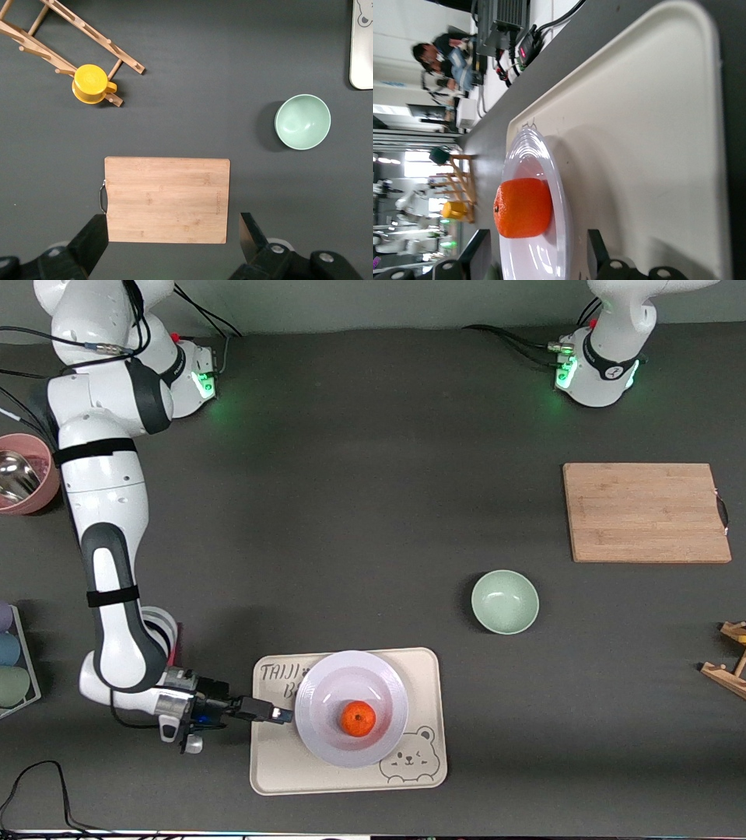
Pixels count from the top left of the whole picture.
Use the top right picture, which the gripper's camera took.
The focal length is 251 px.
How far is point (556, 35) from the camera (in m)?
0.307
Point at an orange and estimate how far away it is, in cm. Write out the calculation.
Pixel: (523, 209)
Endpoints: (521, 178), (524, 237)
Size in the image = sqrt((524 - 521)^2 + (237 - 178)^2) = 59 px
Actual size: about 6.4 cm
Depth = focal length * actual size / size in the image = 251 * 6.4 / 59 = 27.2 cm
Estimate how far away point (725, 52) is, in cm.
11.8
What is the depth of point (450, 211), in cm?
94.7
